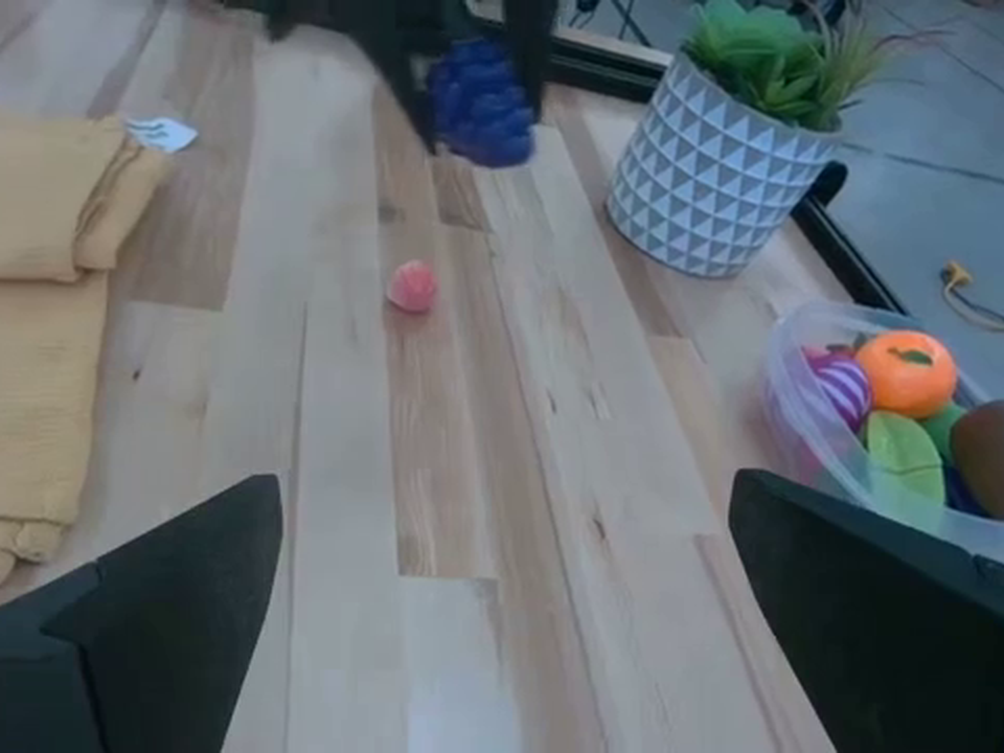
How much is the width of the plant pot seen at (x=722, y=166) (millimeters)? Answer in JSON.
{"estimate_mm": 122}
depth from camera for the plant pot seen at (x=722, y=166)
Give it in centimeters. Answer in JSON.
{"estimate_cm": 45.1}
